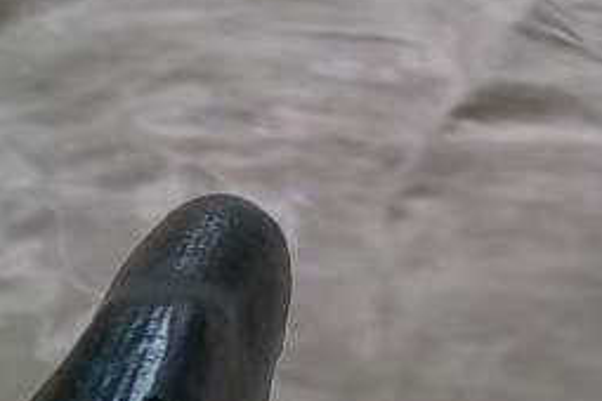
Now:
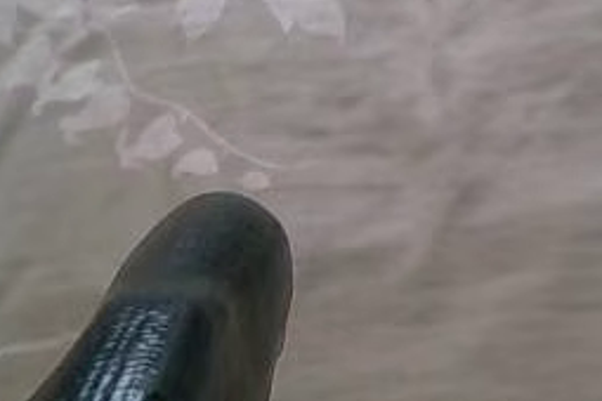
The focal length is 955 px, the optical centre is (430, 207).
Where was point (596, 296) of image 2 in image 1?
out of view
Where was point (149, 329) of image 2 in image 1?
on the gripper
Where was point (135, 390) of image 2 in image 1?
on the gripper
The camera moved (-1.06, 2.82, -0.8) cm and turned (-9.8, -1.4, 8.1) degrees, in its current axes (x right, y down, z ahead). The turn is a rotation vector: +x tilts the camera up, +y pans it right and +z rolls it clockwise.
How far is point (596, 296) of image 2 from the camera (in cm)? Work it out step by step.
In image 1: out of view, so can't triangulate
Estimated depth ~ 29.7 cm
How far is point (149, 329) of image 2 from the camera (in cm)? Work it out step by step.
In image 1: it moves with the camera, so can't triangulate
Estimated depth ~ 7.1 cm
